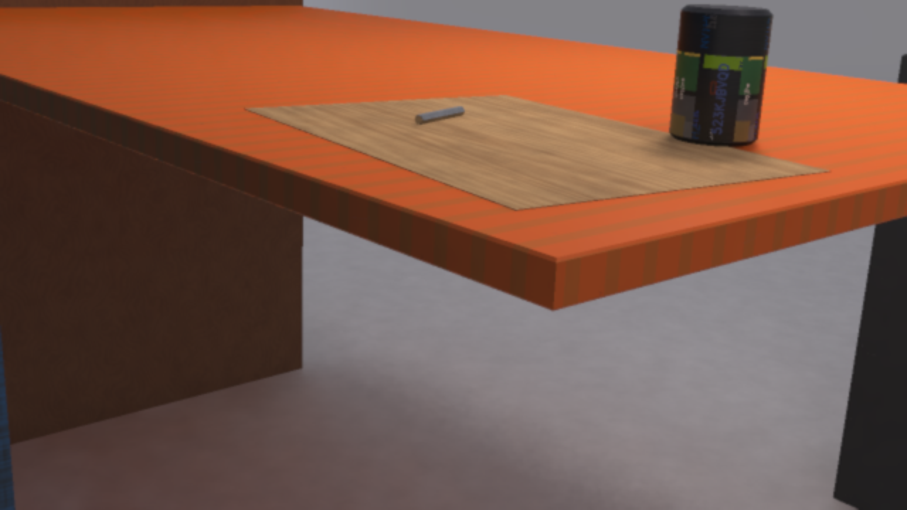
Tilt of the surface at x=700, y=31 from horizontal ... 90 deg
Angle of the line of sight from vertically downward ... 74 deg
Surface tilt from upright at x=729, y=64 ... 0 deg
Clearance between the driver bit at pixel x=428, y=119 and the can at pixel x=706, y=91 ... 0.186 m
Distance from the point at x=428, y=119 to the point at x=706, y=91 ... 0.235 m
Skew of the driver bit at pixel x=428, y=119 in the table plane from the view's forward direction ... 31 deg
